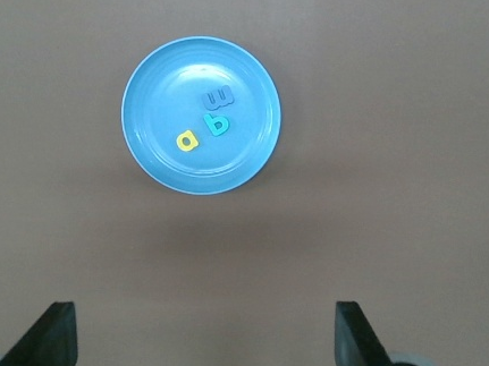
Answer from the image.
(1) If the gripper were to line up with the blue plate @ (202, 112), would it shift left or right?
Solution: left
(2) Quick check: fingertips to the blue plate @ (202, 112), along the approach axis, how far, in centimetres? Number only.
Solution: 40.6
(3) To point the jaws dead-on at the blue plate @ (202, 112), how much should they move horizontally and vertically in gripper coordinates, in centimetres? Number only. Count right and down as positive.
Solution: (-3.2, -6.9)
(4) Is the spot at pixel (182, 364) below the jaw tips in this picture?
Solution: yes
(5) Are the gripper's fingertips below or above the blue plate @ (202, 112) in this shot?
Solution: below
